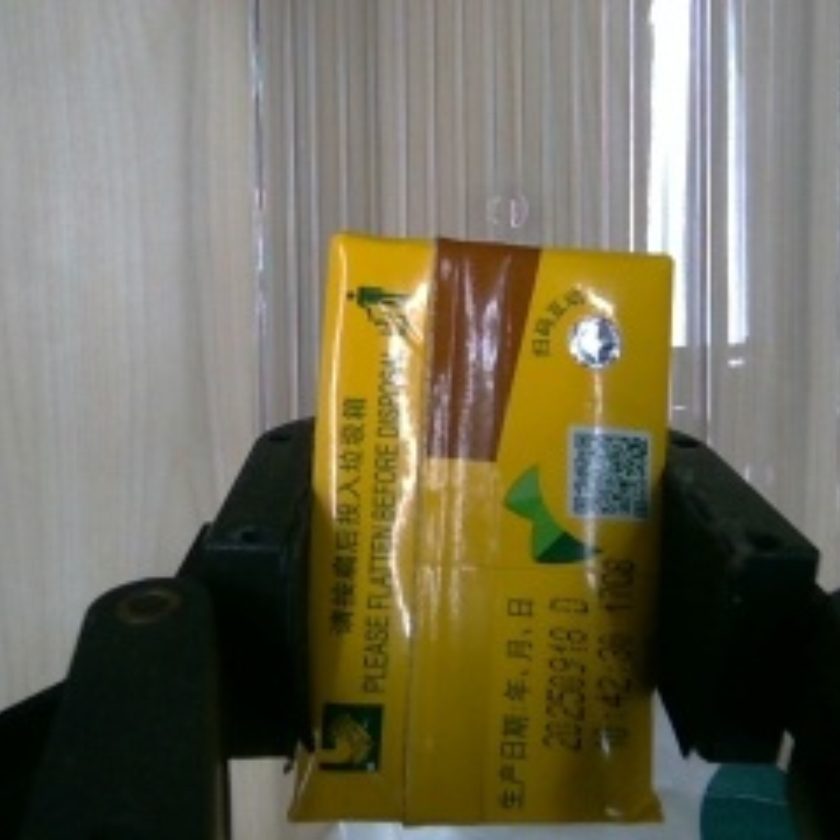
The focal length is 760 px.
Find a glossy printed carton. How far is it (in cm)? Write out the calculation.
Position in the image: (491, 526)
Edges: (314, 526), (661, 537)
Apparent size = sqrt((661 - 314)^2 + (537 - 526)^2) = 347 px
Actual size ≈ 3.3 cm
Distance = focal length * actual size / apparent size = 760 * 3.3 / 347 = 7.2 cm
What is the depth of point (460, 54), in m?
0.265
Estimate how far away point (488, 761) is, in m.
0.071
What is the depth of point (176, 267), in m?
0.263
